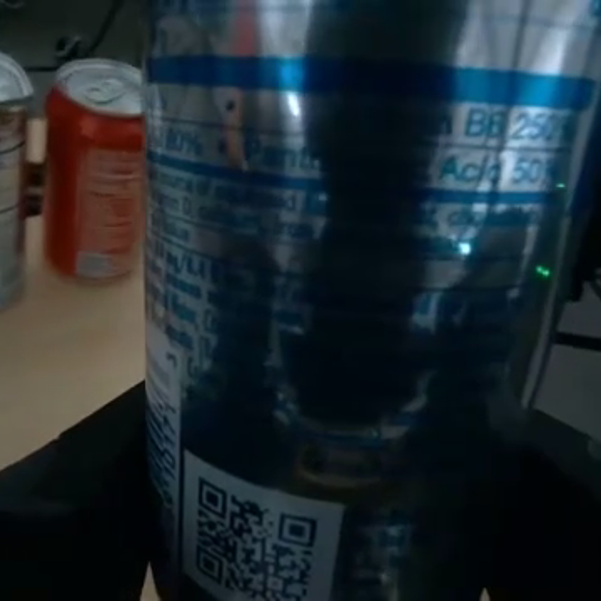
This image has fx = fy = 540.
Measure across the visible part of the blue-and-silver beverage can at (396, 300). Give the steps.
Physical span ≈ 4.9 cm
Edges: (147, 300), (558, 300)
Apparent span = 558 − 147 = 411 px
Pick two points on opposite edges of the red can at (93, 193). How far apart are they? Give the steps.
Physical span ≈ 12.6 cm
Edges: (92, 277), (96, 59)
Apparent span = √((96 − 92)² + (277 − 59)²) = 218 px
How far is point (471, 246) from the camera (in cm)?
5.5
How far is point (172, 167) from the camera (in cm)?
6.1
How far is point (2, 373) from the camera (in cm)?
29.2
